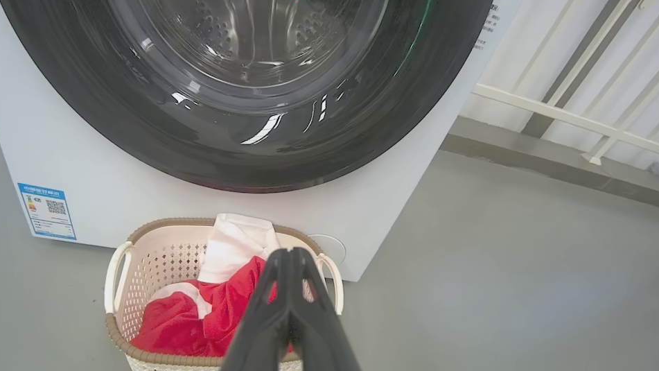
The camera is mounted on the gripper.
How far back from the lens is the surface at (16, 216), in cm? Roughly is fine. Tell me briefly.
It's about 53 cm away.
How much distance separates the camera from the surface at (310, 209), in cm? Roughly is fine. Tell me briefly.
Estimated at 52 cm.
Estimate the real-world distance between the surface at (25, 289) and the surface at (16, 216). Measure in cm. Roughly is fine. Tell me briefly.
Looks like 17 cm.
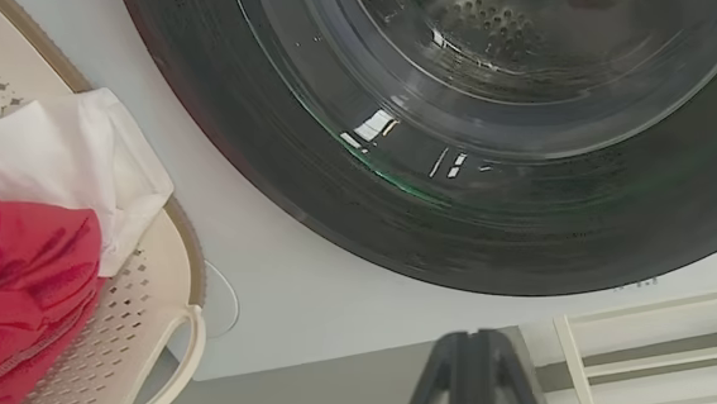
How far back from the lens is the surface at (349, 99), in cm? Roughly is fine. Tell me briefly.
It's about 42 cm away.
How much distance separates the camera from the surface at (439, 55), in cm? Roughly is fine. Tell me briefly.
Estimated at 44 cm.
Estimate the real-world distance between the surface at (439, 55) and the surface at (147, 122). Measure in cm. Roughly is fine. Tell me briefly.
Looks like 22 cm.
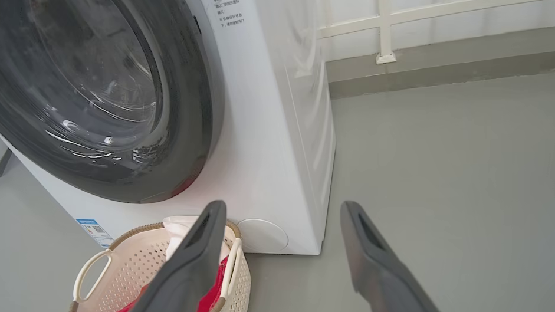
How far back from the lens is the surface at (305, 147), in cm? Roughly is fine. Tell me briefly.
It's about 49 cm away.
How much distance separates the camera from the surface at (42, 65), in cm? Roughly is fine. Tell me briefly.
Estimated at 49 cm.
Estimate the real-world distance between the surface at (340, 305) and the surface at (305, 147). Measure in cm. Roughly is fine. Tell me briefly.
Looks like 27 cm.
